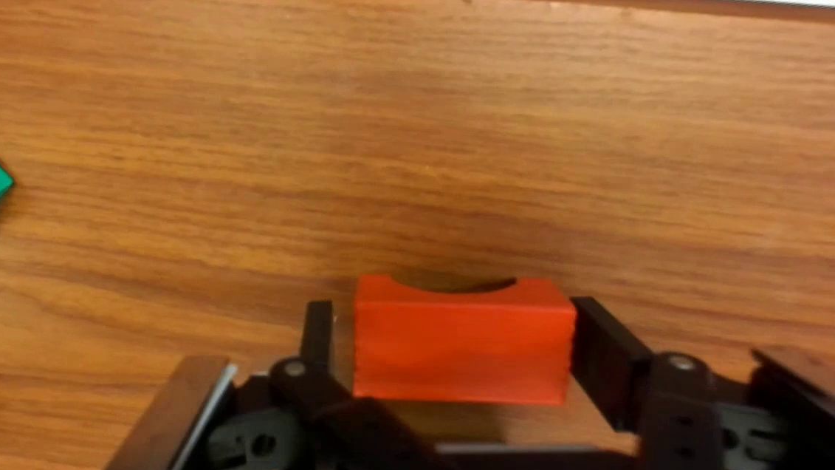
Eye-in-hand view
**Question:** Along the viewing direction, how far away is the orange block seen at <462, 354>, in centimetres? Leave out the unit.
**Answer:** 15.0

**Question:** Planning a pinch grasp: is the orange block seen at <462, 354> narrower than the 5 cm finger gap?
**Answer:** Yes.

